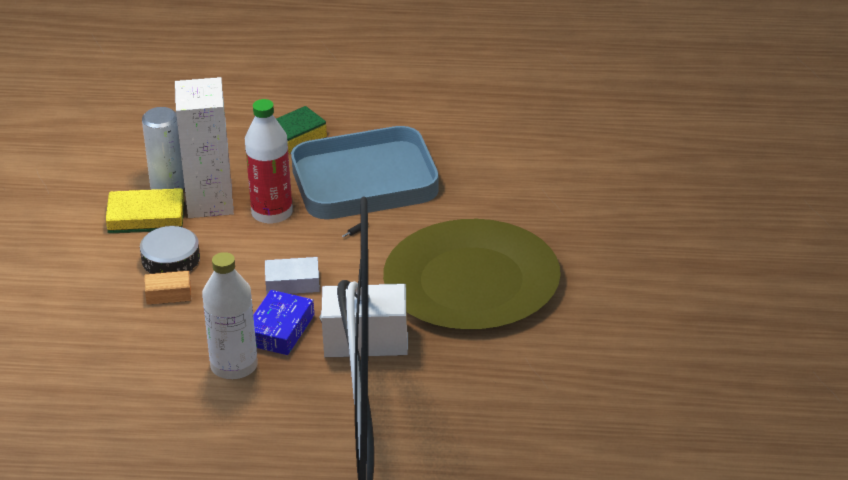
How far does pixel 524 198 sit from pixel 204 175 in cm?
47.9

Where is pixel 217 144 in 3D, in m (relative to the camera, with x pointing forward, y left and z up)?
(3.257, 0.301, 0.139)

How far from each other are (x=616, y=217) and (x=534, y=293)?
0.750 ft

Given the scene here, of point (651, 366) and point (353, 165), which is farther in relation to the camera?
point (353, 165)

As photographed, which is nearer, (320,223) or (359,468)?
(359,468)

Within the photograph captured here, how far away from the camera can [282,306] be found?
10.225 feet

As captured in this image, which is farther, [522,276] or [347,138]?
[347,138]

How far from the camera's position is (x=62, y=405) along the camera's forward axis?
300.9cm

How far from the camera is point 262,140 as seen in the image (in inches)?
127.31

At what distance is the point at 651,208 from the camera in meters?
3.32

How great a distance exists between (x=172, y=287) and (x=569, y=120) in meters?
0.73

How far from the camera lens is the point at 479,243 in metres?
3.26

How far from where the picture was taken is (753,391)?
299.5 centimetres

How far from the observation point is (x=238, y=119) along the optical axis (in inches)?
139.21

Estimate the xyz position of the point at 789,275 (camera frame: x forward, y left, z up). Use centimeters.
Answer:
(318.9, -52.1, -5.1)

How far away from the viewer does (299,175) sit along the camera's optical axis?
336.2cm

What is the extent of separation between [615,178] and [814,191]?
0.30 m
